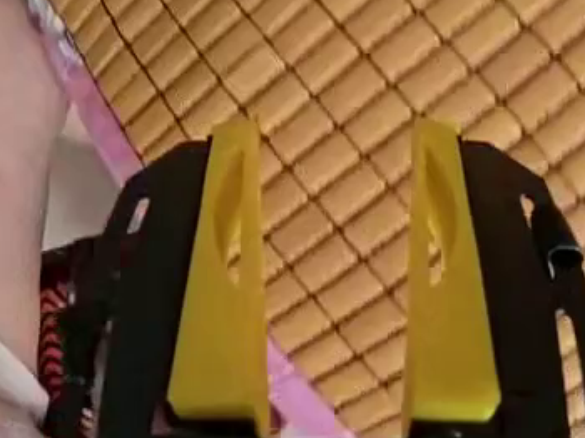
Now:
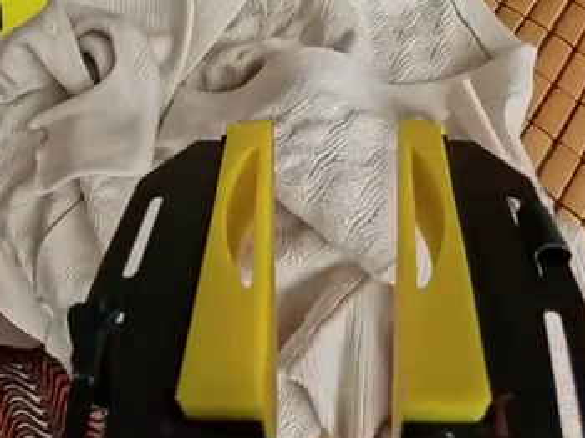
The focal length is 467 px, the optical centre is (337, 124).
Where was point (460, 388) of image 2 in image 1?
on the gripper
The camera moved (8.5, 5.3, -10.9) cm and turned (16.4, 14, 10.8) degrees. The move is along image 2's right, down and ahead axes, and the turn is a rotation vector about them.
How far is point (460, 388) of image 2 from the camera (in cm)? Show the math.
Same point in image 1: it moves with the camera, so can't triangulate
Estimated depth ~ 6.0 cm
